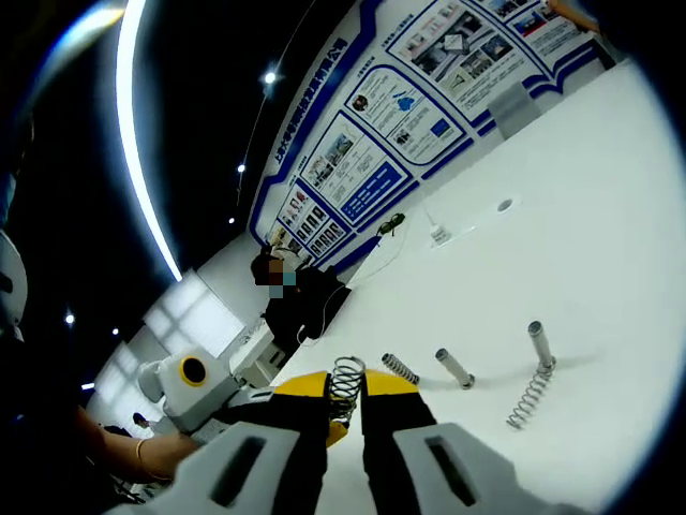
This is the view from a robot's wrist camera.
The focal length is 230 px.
Question: What distance separates the surface at (442, 296) from the camera? No need to be exact.
Answer: 0.3 meters from the camera.

Question: The surface at (283, 121) or the surface at (211, 421): which one is farther away from the camera?
Answer: It's the surface at (283, 121).

Question: Is it the case that the surface at (403, 152) is closer to the camera than the surface at (348, 189)? Write 1 for yes and 0 for no.
Answer: 1

Question: Compute the depth of the surface at (259, 294) in camera coordinates. No need to be exact.
Answer: 4.5 meters from the camera.

Question: I'm wondering how far the surface at (442, 296) is from the surface at (209, 358). No need to be exact.
Answer: About 0.3 meters, straight-line.

Question: The surface at (348, 189) is how far from the surface at (259, 294)? No need to be exact.
Answer: It comes to 3.0 meters.

Question: Please compute the straight-line distance between the surface at (283, 121) and the surface at (403, 152). No need to be exact.
Answer: It comes to 1.6 meters.

